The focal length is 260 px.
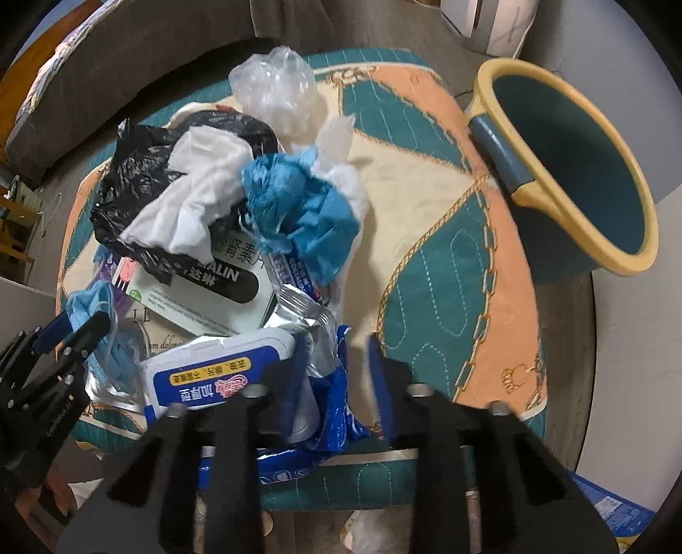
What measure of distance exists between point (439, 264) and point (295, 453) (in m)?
0.13

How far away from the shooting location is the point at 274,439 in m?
0.06

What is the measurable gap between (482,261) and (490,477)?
128 mm

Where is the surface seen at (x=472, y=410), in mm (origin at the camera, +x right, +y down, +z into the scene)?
(46, 45, 72)

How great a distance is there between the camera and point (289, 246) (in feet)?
0.41

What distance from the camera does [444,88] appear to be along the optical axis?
0.19m

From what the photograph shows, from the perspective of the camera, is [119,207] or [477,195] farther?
[477,195]

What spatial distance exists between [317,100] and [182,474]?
0.878 feet

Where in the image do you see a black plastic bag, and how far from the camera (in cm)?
(128, 179), 11.6 cm

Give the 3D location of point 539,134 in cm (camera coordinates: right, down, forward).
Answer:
(28.1, -20.0, 24.0)

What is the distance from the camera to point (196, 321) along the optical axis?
143 millimetres

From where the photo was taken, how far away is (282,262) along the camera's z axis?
0.442 feet

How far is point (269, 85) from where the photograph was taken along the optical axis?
16.8cm

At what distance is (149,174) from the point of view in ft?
0.40

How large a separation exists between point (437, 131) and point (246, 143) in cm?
14.4

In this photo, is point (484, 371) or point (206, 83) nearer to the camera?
point (484, 371)

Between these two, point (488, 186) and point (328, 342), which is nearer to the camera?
point (328, 342)

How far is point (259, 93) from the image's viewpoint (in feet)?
0.56
